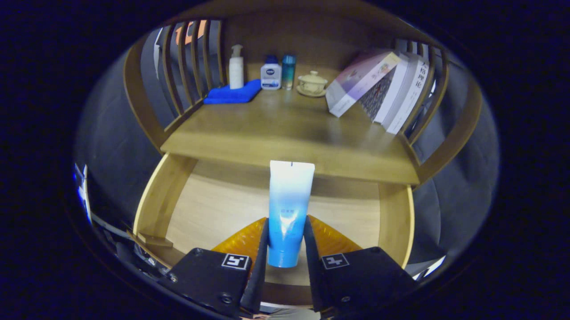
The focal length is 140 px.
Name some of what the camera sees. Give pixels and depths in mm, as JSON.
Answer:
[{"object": "open drawer", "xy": [392, 209], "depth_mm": 238}, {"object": "bench", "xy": [285, 129], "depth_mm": 257}, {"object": "pump bottle", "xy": [235, 67], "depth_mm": 305}, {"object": "blue can", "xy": [288, 71], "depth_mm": 336}, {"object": "blue cloth", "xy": [234, 94], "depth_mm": 309}, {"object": "lidded cup", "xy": [313, 83], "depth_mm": 316}]

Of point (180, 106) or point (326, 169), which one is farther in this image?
point (180, 106)

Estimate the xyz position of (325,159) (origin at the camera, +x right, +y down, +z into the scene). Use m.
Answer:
(0.055, -0.004, 0.214)

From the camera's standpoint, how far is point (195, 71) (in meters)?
0.22

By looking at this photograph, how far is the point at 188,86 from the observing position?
0.741 feet

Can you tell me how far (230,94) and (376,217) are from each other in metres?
0.51

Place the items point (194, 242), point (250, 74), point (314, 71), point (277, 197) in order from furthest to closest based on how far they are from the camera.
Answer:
point (250, 74) → point (314, 71) → point (194, 242) → point (277, 197)

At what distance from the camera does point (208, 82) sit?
30.0 centimetres

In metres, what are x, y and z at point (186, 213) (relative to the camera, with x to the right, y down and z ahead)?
(-0.231, 0.133, 0.241)

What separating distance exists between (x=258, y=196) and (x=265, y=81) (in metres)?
0.36

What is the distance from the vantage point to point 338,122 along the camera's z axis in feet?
0.94

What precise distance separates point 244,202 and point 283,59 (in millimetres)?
442

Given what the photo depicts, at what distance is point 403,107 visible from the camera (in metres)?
0.22

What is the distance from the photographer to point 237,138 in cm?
23.3

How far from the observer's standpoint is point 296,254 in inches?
4.52

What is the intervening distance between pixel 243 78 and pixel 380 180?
0.51 meters

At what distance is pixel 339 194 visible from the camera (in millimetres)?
310

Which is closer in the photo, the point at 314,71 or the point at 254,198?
the point at 254,198
